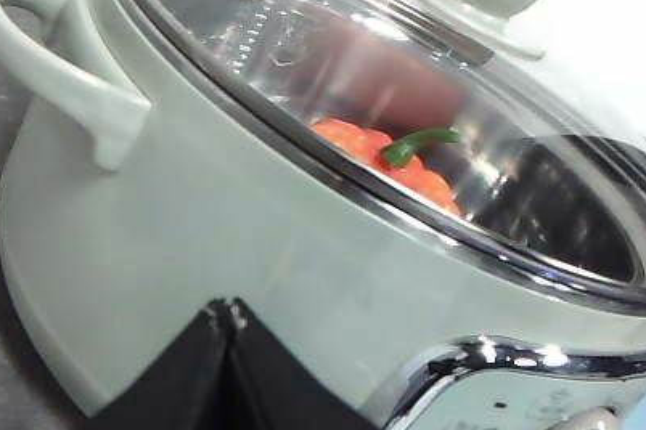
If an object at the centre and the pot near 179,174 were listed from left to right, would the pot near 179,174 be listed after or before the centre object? before
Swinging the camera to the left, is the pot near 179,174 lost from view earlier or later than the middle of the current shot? later
